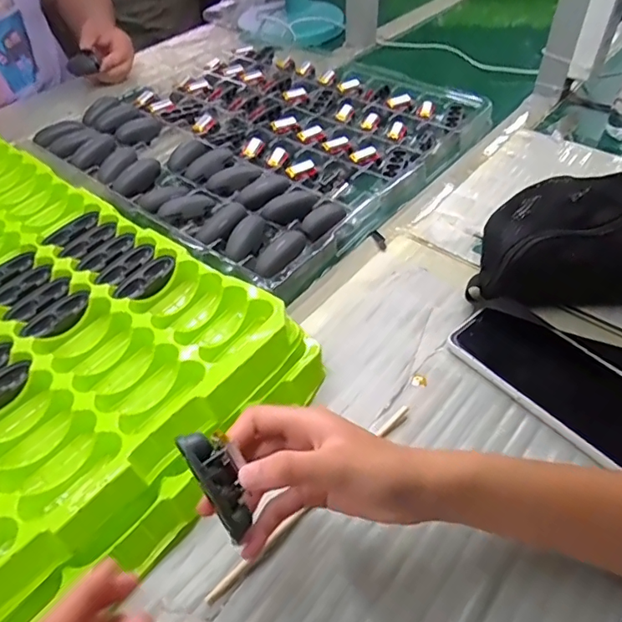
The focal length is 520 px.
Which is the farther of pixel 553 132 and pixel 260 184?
pixel 553 132

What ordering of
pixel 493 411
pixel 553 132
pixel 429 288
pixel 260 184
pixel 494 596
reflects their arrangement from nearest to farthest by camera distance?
1. pixel 494 596
2. pixel 493 411
3. pixel 429 288
4. pixel 260 184
5. pixel 553 132

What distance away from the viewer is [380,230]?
56.4 cm

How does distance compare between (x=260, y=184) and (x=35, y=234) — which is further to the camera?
(x=260, y=184)

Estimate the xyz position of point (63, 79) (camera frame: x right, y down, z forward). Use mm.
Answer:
(-419, -392, 874)

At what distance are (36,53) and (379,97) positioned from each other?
551 mm

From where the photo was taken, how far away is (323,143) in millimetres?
656

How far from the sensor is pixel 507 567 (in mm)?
314

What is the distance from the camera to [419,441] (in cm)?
39.2

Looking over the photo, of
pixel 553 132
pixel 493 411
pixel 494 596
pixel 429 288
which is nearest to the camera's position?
pixel 494 596

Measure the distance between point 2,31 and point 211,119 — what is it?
360mm

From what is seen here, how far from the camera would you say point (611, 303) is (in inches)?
18.19

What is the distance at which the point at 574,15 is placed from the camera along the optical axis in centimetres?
64.6

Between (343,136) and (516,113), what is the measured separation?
0.873ft

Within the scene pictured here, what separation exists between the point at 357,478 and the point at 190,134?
553mm

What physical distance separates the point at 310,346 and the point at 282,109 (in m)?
0.43

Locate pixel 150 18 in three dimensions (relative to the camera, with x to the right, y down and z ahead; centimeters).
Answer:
(-59.7, -108.4, 191.9)

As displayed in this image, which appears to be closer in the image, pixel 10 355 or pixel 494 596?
pixel 494 596

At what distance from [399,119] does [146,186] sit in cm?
33.2

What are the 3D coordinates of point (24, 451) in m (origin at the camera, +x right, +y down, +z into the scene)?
(-0.204, 0.100, 0.369)

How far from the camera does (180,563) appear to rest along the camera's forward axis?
13.37 inches

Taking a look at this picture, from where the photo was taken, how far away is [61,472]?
0.37 metres

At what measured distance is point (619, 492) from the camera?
296 millimetres
